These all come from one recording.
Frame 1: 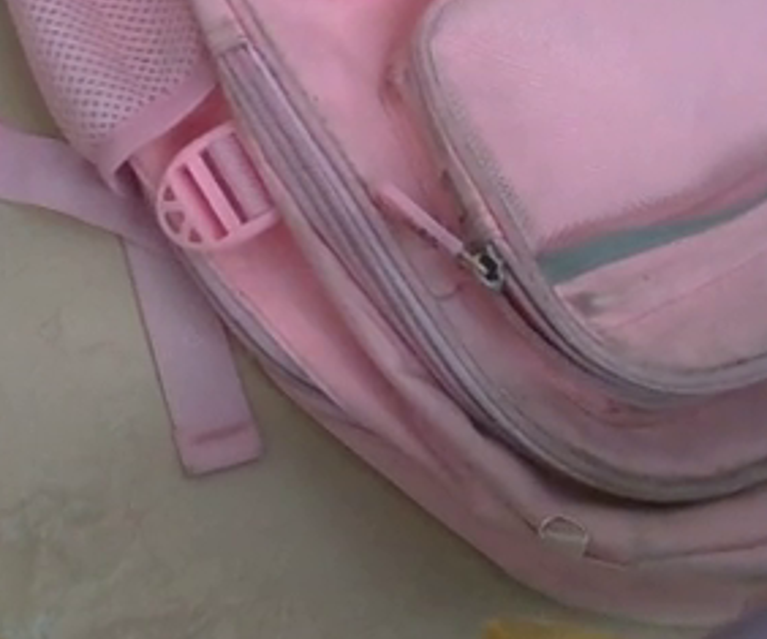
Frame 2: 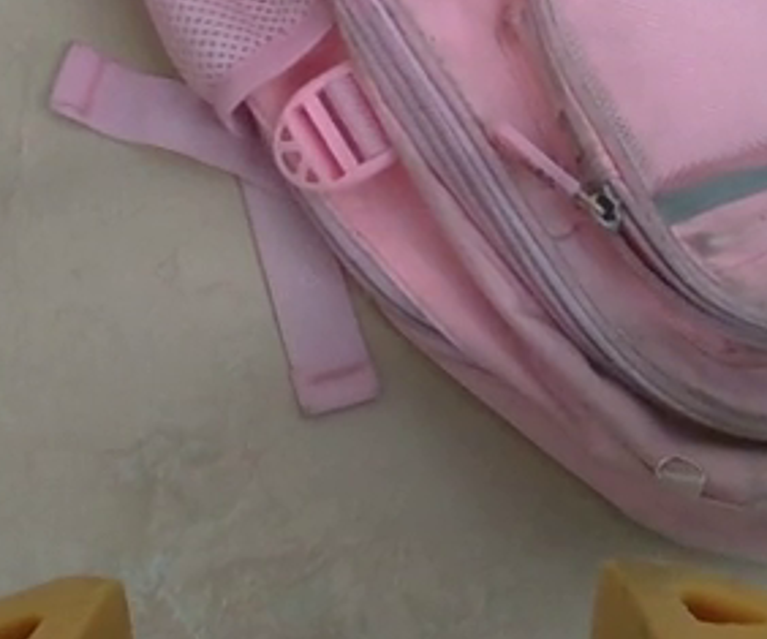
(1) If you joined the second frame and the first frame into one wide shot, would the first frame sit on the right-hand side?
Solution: yes
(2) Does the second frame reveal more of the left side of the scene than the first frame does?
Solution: yes
